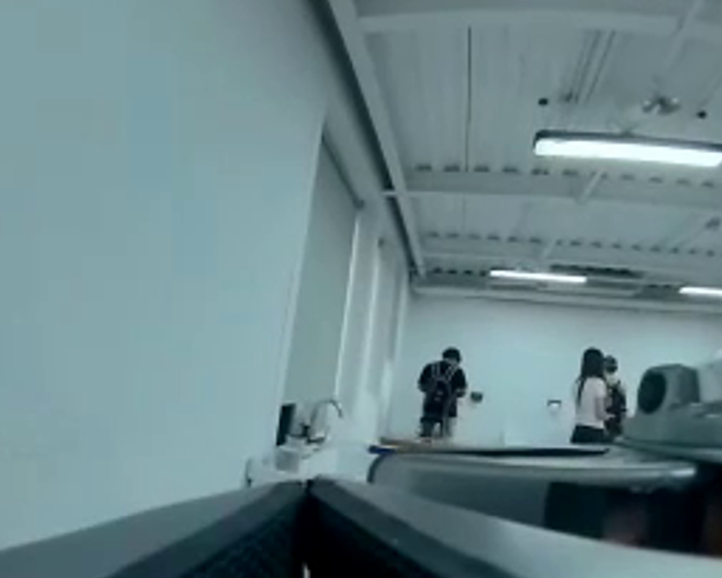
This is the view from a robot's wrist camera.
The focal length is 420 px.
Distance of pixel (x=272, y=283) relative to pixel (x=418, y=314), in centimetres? roughly 415.8 centimetres
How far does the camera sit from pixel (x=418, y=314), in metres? roughly 5.586 metres
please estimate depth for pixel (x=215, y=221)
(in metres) roughly 1.182 metres
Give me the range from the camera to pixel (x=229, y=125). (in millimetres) roughly 1210 millimetres
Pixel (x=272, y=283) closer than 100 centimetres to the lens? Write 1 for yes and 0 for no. 0
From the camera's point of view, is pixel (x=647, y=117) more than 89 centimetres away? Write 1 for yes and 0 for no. 1
